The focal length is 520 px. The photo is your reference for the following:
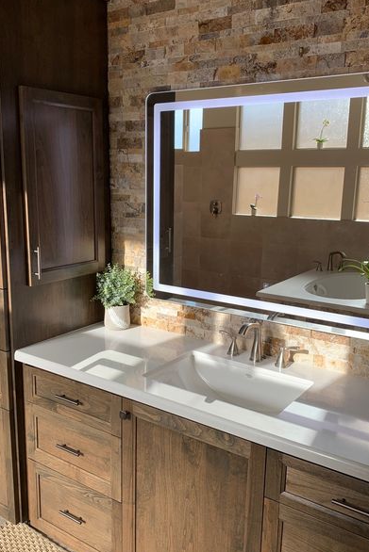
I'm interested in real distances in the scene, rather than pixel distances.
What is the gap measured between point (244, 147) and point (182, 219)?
0.42m

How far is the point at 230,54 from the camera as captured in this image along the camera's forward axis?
2034 mm

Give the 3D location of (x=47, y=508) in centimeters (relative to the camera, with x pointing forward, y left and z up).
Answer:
(222, 59, -100)

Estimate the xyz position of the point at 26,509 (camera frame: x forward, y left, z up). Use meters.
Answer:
(2.32, 0.71, -1.05)

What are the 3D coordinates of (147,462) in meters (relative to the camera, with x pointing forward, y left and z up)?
(1.81, 0.13, -0.65)

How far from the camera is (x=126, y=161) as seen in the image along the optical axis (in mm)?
2428

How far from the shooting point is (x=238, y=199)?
205cm

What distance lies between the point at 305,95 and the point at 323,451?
1210 millimetres

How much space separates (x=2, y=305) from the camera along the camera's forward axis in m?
2.12

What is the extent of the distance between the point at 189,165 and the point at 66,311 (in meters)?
0.86

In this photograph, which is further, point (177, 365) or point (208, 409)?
point (177, 365)

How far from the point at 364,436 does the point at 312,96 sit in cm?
115

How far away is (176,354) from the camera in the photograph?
2118 millimetres

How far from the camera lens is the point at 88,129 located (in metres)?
2.34

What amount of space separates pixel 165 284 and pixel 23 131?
34.6 inches

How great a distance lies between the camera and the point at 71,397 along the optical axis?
201 centimetres

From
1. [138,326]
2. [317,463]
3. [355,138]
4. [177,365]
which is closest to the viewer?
[317,463]

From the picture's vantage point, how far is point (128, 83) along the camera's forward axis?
2.35m

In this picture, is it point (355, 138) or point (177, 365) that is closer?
point (355, 138)

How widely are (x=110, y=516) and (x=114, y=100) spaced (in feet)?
5.88

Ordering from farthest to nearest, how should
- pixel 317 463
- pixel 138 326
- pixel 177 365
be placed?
pixel 138 326 → pixel 177 365 → pixel 317 463

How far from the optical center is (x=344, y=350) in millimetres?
1922

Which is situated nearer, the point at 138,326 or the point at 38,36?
the point at 38,36
